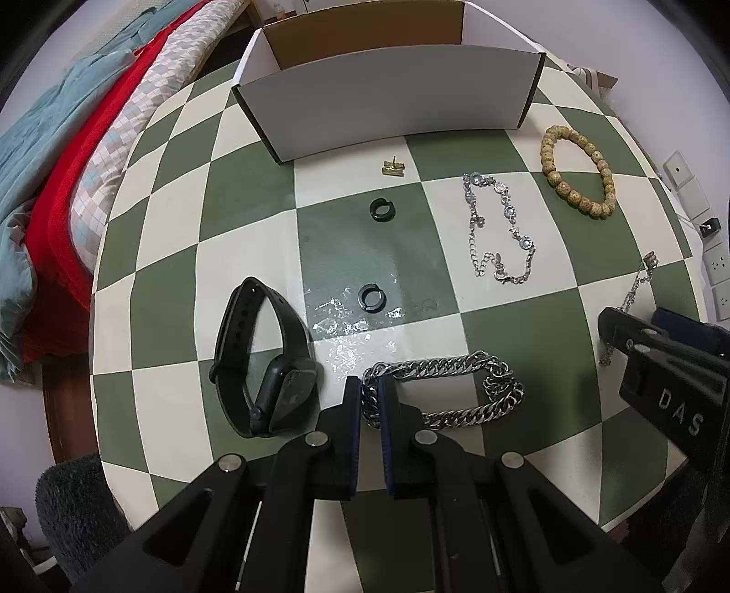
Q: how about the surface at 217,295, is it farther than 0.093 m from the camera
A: yes
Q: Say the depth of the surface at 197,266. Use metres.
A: 0.161 m
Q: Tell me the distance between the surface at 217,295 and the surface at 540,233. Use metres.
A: 0.197 m
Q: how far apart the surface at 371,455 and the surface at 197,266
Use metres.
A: 0.157 m
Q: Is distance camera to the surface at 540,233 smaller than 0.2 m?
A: yes
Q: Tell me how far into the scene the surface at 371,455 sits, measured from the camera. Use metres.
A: 0.124 m
